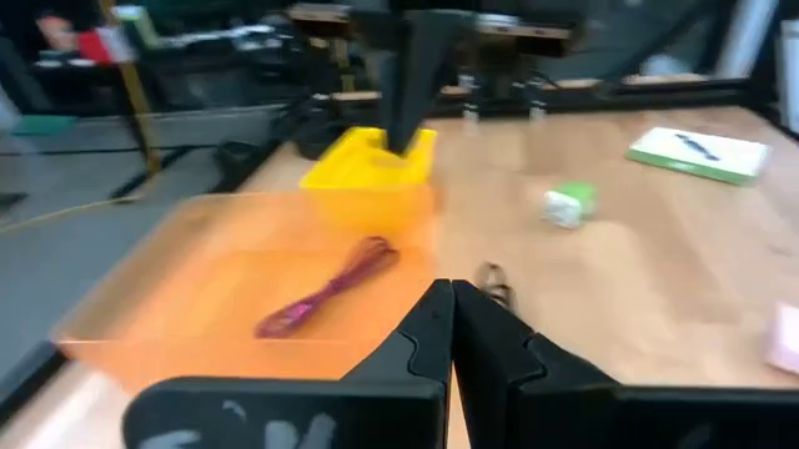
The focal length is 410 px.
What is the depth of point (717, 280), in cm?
32.7
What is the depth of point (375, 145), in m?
0.54
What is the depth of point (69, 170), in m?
3.06
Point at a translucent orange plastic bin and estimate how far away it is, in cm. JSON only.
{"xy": [245, 251], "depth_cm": 43.0}
